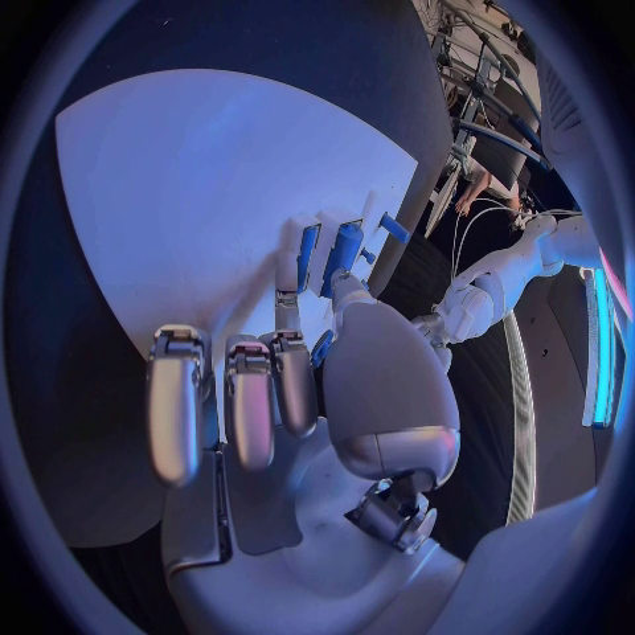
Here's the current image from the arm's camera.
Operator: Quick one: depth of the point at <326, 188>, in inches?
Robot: 4.8 in
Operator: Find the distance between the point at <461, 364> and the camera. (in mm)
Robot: 1082 mm
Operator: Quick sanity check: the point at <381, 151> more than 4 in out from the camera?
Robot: yes
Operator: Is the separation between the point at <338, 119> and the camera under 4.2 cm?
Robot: no
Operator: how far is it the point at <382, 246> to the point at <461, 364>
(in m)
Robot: 1.314 m
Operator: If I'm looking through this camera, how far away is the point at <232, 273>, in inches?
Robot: 4.0 in
